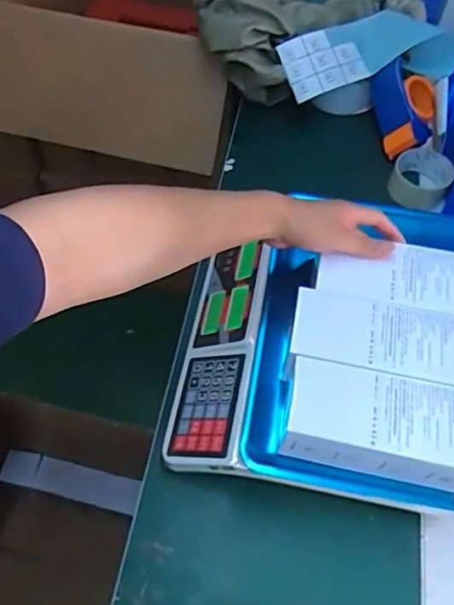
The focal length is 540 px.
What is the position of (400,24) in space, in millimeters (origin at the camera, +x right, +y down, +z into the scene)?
(280, -452, 875)

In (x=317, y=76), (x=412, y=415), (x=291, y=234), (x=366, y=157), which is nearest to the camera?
(x=412, y=415)

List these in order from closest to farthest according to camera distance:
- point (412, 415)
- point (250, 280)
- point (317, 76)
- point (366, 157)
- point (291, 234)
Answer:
point (412, 415), point (291, 234), point (250, 280), point (317, 76), point (366, 157)

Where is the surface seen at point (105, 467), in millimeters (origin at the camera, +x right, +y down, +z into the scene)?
(-268, 365, 1186)

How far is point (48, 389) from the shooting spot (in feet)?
3.663

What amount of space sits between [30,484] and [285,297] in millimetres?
833

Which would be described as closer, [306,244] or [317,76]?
[306,244]

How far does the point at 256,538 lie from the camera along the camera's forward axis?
22.05 inches

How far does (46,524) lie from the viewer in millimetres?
1238

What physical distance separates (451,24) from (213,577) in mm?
923

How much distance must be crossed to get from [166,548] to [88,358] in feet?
2.008

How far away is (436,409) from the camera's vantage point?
1.522 ft

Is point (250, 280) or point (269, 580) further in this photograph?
point (250, 280)

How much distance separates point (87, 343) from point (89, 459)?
0.910ft

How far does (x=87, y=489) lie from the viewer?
115.7 centimetres

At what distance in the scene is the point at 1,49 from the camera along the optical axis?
40.44 inches

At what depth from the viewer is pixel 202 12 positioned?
85.4 cm

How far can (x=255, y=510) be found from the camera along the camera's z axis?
56.6cm

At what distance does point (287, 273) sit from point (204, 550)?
12.15 inches

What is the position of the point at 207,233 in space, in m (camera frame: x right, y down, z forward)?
(-0.016, -0.057, 0.437)

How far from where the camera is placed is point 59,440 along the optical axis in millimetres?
1186

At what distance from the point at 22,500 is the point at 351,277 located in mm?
1033
